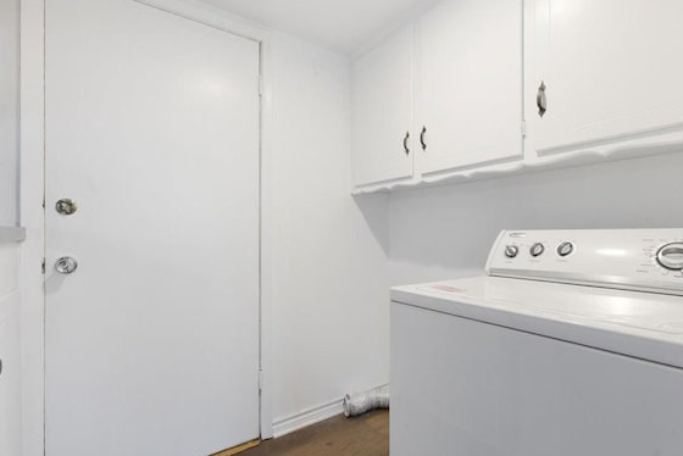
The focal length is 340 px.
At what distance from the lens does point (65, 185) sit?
4.45ft

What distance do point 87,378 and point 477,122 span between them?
1.82m

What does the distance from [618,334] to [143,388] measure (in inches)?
66.1

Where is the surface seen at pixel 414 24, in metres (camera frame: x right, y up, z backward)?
(0.35, 0.97, -1.59)

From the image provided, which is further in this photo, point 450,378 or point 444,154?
point 444,154

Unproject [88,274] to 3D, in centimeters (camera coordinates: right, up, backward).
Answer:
(-99, -18, -139)

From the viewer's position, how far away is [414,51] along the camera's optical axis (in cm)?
160

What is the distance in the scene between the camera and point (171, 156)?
5.07 ft

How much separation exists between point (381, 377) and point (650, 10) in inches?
83.0

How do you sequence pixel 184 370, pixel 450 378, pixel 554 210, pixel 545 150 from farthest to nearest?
1. pixel 184 370
2. pixel 554 210
3. pixel 545 150
4. pixel 450 378

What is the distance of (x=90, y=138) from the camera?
1.39 m

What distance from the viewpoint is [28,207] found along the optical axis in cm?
129

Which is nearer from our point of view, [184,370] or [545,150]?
[545,150]

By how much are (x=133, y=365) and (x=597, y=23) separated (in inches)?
81.1

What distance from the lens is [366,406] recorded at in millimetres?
1971

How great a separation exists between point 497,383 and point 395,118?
1344 millimetres

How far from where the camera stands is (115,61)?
1.43m

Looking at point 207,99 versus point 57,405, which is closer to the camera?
point 57,405

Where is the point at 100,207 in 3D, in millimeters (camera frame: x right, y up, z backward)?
(-953, 81, -1410)

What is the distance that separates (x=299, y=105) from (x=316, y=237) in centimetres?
73

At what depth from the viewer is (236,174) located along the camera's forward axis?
1698mm

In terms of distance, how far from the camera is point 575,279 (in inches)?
40.1

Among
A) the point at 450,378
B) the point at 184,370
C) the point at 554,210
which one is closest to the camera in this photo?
the point at 450,378
